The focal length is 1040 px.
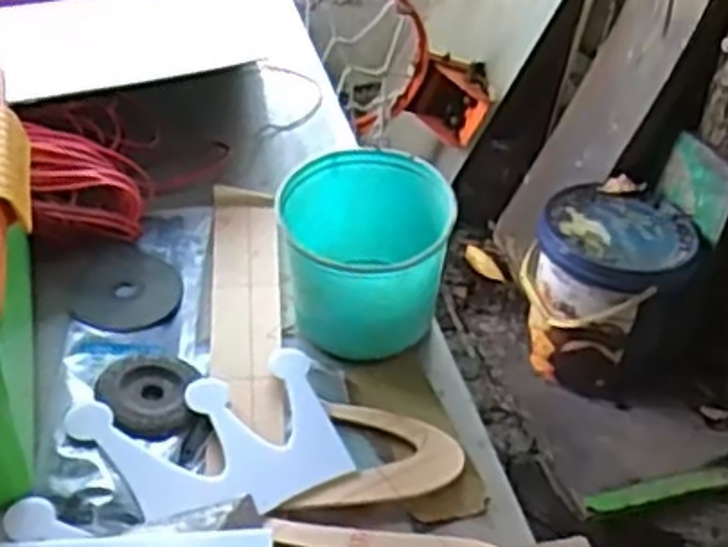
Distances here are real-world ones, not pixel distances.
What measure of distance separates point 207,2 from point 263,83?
180mm

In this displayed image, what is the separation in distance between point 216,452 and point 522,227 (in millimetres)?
1142

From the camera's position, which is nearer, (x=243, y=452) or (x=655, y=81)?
(x=243, y=452)

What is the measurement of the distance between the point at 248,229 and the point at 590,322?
0.724m

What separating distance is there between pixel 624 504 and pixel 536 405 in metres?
0.208

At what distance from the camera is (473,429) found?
70.2 cm

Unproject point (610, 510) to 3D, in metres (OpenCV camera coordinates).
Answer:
(0.326, 0.313, 1.376)

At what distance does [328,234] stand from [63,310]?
0.692 ft

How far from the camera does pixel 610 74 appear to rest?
62.75 inches

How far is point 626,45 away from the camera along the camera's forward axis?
5.155 feet

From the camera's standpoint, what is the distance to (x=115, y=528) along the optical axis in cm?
62.0

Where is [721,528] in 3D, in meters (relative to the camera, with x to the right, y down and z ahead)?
(0.477, 0.339, 1.388)

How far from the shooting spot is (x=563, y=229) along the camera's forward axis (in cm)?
145.3

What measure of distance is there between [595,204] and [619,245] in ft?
0.363

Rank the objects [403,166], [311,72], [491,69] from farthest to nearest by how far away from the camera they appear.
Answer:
[491,69] > [311,72] > [403,166]

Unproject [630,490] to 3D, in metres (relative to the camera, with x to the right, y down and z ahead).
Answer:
(0.359, 0.293, 1.404)

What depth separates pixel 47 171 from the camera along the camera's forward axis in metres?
0.828

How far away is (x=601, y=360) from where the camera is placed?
1509 mm

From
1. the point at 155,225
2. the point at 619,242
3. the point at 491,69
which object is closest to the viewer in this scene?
the point at 155,225

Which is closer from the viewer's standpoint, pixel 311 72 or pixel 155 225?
pixel 155 225

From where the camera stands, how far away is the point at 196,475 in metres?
0.666

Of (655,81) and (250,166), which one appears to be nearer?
(250,166)

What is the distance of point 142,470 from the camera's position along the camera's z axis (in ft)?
2.170
